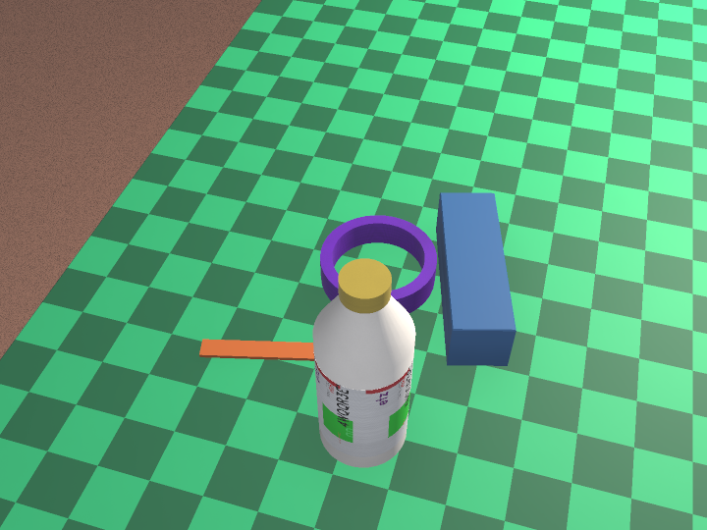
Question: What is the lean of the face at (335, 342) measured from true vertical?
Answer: 29 deg.

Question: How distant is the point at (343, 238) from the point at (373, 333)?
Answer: 8.7 inches.

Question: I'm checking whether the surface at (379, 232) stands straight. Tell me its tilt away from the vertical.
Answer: 0 deg.

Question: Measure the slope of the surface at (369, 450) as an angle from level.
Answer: 90 deg.

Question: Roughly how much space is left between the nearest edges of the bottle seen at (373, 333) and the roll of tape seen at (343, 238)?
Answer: 2.6 inches.

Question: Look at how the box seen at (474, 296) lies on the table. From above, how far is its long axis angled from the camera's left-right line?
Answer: 89 deg.

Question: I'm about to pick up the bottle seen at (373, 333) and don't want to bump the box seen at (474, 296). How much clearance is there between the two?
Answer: 2.0 inches.

